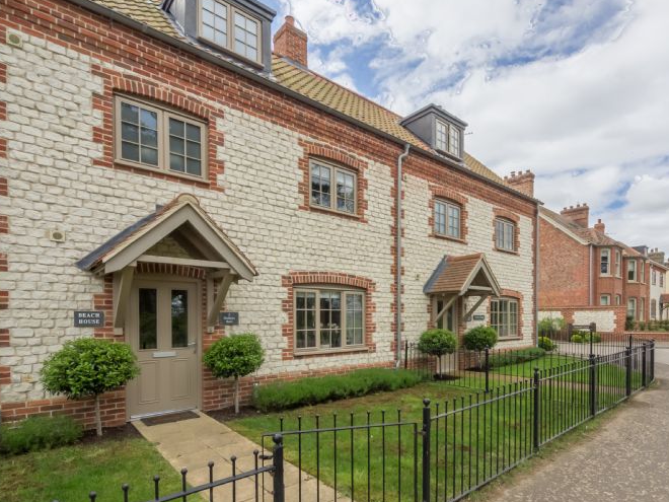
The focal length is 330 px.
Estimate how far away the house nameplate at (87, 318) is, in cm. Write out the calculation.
Edge pixels: (73, 319), (104, 319)
Real span: about 41.3 cm
Span in pixels = 104 - 73 = 31 px
Distance from the camera = focal length * real span / span in pixels = 330 * 41.3 / 31 = 439.6 cm
